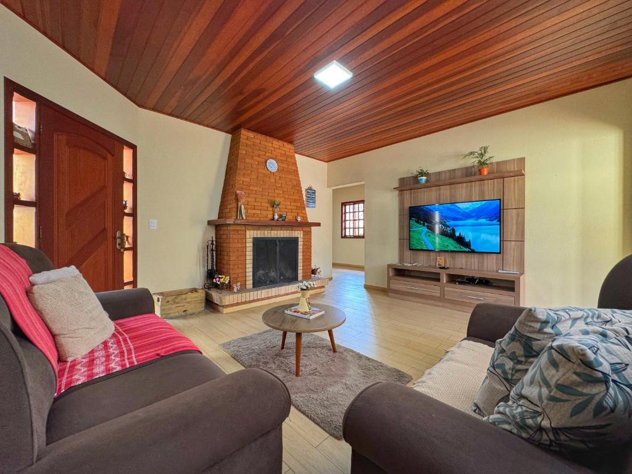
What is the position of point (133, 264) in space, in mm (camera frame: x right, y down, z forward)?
(-2168, 326, 3111)

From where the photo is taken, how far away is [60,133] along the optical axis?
219cm

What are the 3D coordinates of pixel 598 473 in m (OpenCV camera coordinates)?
(0.59, 0.49, 0.54)

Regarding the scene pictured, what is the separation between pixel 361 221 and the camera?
7.65 m

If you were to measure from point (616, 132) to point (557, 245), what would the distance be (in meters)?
1.29

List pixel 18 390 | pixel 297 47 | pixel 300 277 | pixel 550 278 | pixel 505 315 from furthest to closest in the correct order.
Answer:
1. pixel 300 277
2. pixel 550 278
3. pixel 297 47
4. pixel 505 315
5. pixel 18 390

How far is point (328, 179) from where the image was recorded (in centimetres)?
573

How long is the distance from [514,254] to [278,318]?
3155mm

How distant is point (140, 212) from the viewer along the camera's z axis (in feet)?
10.6

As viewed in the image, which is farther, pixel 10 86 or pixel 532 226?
pixel 532 226

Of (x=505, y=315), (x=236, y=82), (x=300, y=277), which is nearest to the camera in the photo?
(x=505, y=315)

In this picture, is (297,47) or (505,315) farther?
(297,47)

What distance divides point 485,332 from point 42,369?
2.01 meters

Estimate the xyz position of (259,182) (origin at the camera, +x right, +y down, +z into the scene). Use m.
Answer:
(-0.89, -0.85, 4.12)

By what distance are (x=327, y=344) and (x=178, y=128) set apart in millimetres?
3356

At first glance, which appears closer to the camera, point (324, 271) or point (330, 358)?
point (330, 358)

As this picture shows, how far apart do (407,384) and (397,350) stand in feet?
1.64

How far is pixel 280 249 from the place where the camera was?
427 centimetres

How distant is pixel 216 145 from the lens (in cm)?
396

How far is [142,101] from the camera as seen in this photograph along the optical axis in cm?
308

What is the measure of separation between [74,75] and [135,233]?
5.27 feet

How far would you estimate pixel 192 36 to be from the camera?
2.04 metres

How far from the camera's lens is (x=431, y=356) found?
7.26 ft
